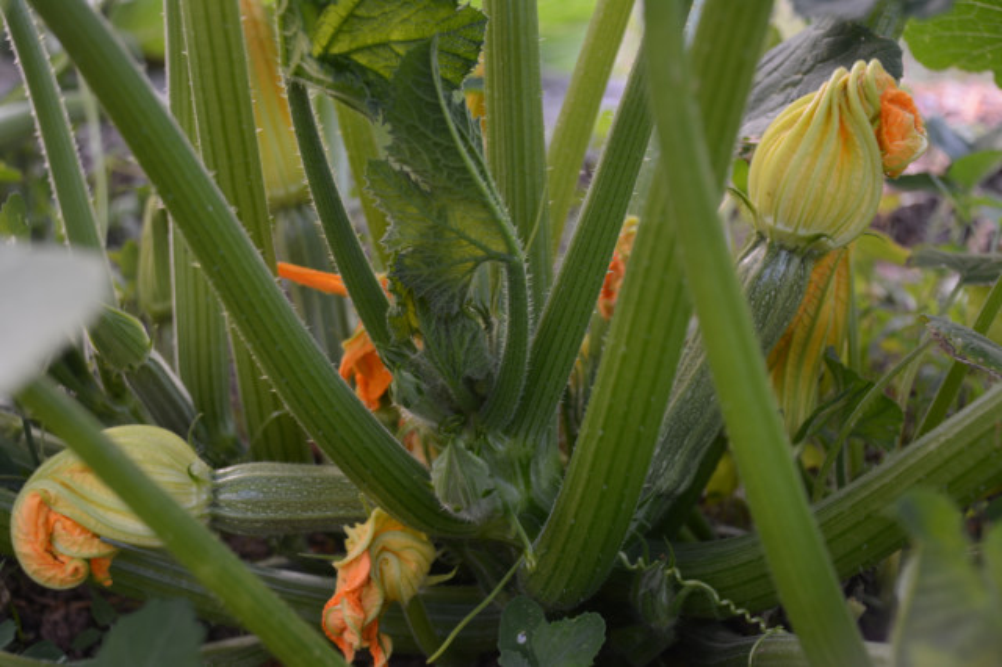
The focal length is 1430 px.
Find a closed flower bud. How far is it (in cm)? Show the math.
Pixel: (96, 509)
Edge pixels: (14, 553), (194, 453)
Size in pixels = √((194 - 14)² + (553 - 453)²) = 206 px
Physical size ≈ 8.8 cm
Distance = focal length · physical size / size in pixels = 1430 · 8.8 / 206 = 61.1 cm
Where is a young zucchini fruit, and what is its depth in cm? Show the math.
Pixel: (788, 243)
Edge pixels: (642, 525), (882, 69)
Size in pixels = √((882 - 642)² + (525 - 69)²) = 515 px
Physical size ≈ 22.5 cm
Distance = focal length · physical size / size in pixels = 1430 · 22.5 / 515 = 62.5 cm
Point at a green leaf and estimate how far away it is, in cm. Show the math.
Pixel: (437, 188)
Edge pixels: (415, 47), (456, 310)
Size in pixels = √((456 - 415)² + (310 - 47)²) = 266 px
Physical size ≈ 10.4 cm
Distance = focal length · physical size / size in pixels = 1430 · 10.4 / 266 = 55.9 cm
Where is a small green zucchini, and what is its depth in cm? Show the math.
Pixel: (697, 390)
Edge pixels: (644, 525), (788, 249)
Size in pixels = √((788 - 644)² + (525 - 249)²) = 311 px
Physical size ≈ 14.1 cm
Distance = focal length · physical size / size in pixels = 1430 · 14.1 / 311 = 64.8 cm
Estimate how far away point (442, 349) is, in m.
0.59
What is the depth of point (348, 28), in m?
0.55
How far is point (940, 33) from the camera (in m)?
0.73
